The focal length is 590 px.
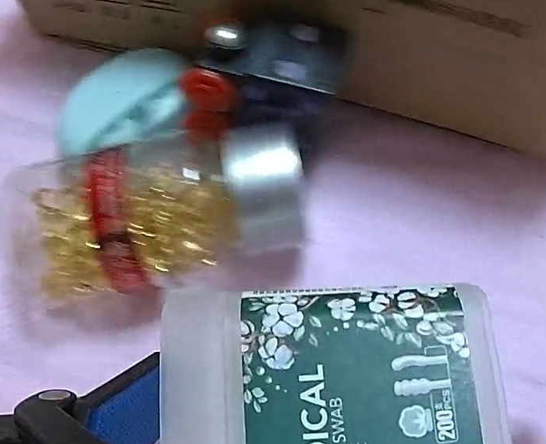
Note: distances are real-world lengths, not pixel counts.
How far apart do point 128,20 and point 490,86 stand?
0.140m

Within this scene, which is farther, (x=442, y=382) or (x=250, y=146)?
(x=250, y=146)

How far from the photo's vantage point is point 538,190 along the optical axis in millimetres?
193

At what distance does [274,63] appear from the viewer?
171 mm

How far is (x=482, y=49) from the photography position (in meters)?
0.161

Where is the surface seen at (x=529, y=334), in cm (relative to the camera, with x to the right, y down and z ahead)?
(8.0, 3.6, 17.0)

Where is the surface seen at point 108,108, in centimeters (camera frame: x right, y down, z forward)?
(-6.0, -4.0, 20.4)

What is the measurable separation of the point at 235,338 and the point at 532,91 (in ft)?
0.387

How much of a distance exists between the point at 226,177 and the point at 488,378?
0.088 metres

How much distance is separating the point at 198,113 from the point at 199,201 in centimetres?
4.7

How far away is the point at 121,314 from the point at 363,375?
10.1 cm

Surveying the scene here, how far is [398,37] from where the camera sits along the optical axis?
17.1 cm

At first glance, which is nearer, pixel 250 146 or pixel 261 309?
pixel 261 309

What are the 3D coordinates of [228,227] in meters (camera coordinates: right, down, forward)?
(-0.012, 0.001, 0.162)

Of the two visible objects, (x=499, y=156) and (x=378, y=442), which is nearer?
(x=378, y=442)

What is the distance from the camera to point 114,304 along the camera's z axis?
0.629ft

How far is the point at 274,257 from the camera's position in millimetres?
193

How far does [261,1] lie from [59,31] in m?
0.115

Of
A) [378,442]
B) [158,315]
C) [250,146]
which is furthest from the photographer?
[158,315]

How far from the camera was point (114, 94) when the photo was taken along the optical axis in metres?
0.206

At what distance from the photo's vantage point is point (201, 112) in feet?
0.633

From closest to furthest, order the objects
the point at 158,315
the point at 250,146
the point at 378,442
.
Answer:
the point at 378,442
the point at 250,146
the point at 158,315

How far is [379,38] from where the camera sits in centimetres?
17.5
